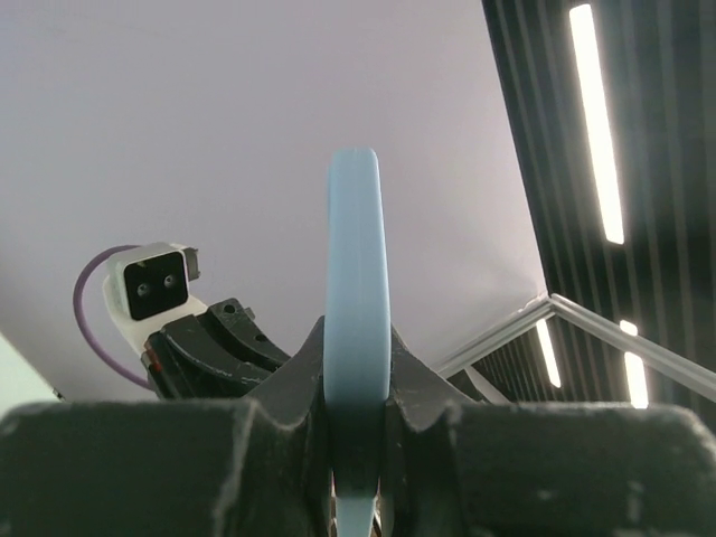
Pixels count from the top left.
Question: Between the spot at column 435, row 290 and the spot at column 585, row 19, what's the distance? Give it in cm.
Answer: 166.2 centimetres

Question: distance from camera to the spot at column 534, row 27? Give it in cm.
Answer: 217.7 centimetres

Question: camera to the spot at column 248, row 338 distance pls
Give it in cm.
Answer: 27.2 centimetres

Question: Where along the depth axis is the spot at column 10, row 359, counting from the camera? Give it in cm.
Answer: 60.8 centimetres

Question: What distance separates the spot at column 10, row 359 from the spot at column 534, row 27? Give it in cm.
Answer: 248.3 centimetres

Question: What's the camera's distance to the spot at column 435, row 290? Give it in cm.
Answer: 91.7 centimetres

